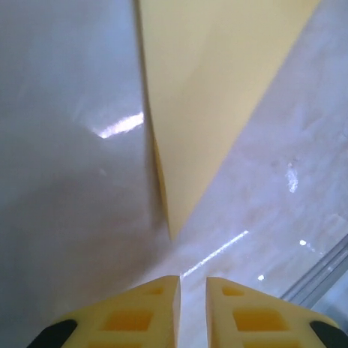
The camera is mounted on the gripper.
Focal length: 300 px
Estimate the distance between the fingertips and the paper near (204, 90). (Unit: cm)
6.1 centimeters
